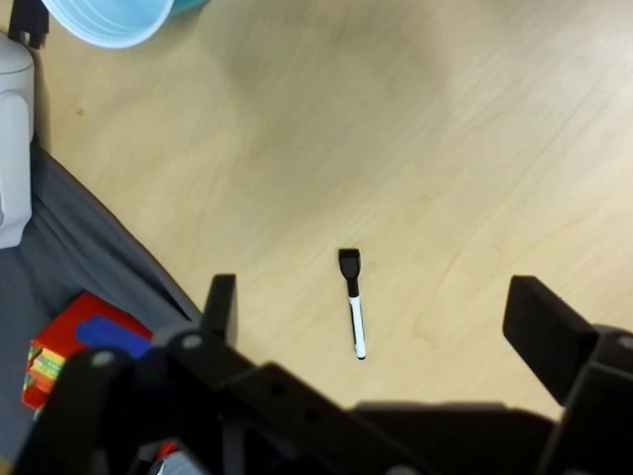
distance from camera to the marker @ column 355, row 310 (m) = 0.48
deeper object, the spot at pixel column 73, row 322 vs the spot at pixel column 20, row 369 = spot at pixel column 20, row 369
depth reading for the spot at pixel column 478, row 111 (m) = 0.38
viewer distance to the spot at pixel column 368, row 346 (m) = 0.50
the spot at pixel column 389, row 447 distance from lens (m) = 0.08
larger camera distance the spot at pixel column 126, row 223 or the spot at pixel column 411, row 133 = spot at pixel column 126, row 223
